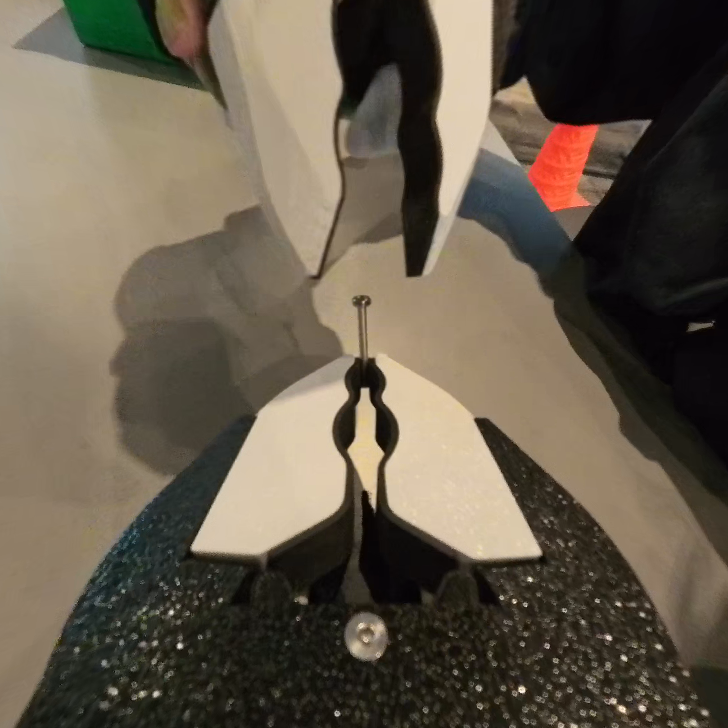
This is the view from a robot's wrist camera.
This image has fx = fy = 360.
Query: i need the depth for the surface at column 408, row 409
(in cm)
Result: 9.8 centimeters
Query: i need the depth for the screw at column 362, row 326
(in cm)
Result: 12.5 centimeters
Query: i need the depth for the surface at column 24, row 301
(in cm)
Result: 18.2 centimeters
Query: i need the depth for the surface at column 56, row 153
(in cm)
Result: 25.4 centimeters
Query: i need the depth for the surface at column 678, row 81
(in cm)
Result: 24.9 centimeters
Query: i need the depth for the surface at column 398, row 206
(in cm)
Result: 30.5 centimeters
